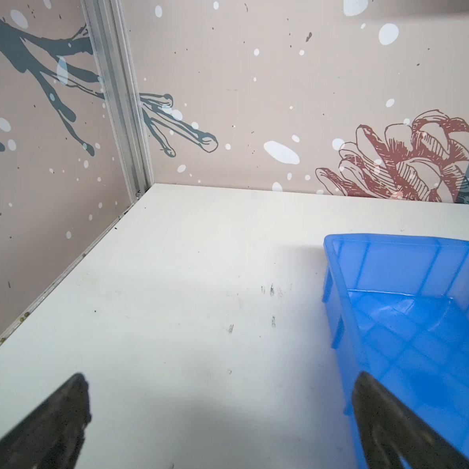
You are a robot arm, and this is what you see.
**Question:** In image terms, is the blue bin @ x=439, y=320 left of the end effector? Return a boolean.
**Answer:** False

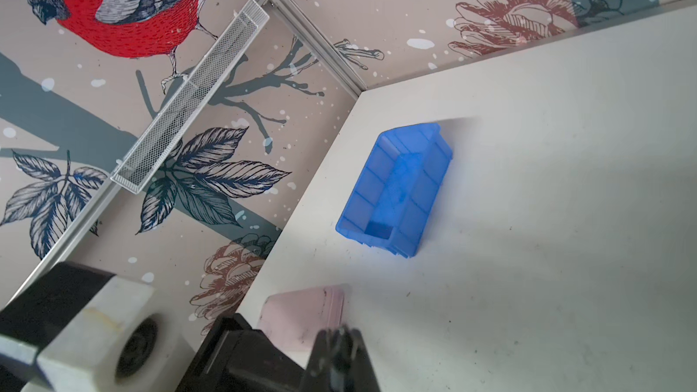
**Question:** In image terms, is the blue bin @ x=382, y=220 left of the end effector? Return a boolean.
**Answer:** False

